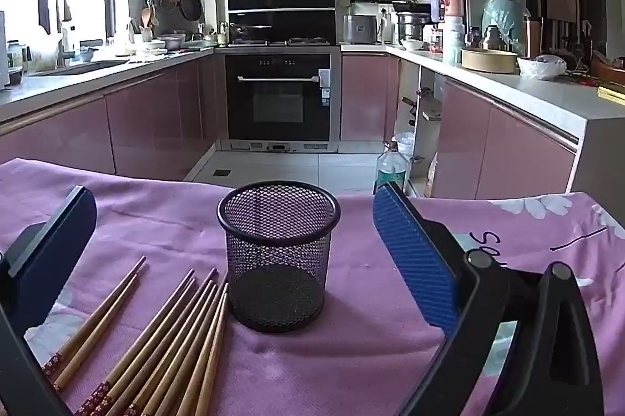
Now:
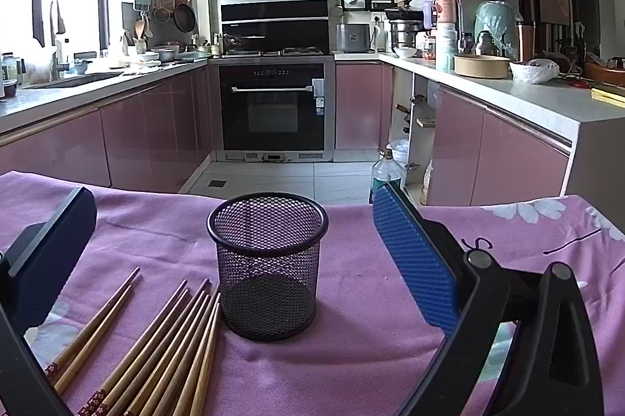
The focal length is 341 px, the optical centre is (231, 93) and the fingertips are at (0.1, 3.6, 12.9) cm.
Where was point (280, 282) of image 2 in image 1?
[289, 272]
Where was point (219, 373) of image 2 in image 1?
[226, 365]
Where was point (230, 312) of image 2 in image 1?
[238, 302]
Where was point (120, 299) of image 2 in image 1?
[125, 289]
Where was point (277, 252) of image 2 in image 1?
[287, 242]
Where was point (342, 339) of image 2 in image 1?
[350, 330]
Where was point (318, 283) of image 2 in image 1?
[328, 274]
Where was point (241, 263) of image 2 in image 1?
[251, 253]
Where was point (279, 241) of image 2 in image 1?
[289, 231]
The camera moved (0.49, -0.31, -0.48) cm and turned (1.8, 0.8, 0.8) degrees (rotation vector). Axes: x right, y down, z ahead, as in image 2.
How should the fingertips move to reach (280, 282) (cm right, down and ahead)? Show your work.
Same point in image 1: (289, 272)
Lens distortion: too large to triangulate
Depth by eye ≈ 19.8 cm
Right of the camera ≈ 3.2 cm
Down from the camera ≈ 12.4 cm
Offset = (right, down, depth) - fingertips = (3.2, 12.4, 19.8) - (0.1, 3.6, 12.9) = (3.1, 8.8, 6.9) cm
Between the fingers? no
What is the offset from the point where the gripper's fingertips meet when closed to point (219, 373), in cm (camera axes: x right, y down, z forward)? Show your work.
Same point in image 1: (226, 365)
Lens distortion: too large to triangulate
Depth by eye ≈ 17.6 cm
Right of the camera ≈ -0.8 cm
Down from the camera ≈ 19.3 cm
Offset = (right, down, depth) - fingertips = (-0.8, 19.3, 17.6) - (0.1, 3.6, 12.9) = (-0.9, 15.7, 4.7) cm
Between the fingers? no
